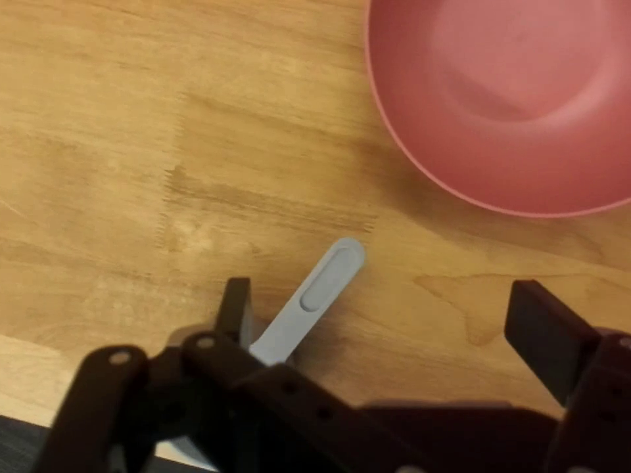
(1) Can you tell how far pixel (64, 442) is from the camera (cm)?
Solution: 8.1 cm
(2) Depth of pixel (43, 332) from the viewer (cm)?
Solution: 33.4 cm
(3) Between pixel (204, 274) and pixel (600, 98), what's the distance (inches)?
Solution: 9.7 in
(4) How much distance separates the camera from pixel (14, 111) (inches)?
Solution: 11.5 in
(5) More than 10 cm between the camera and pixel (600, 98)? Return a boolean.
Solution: True
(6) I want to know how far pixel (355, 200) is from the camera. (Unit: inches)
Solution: 11.6 in
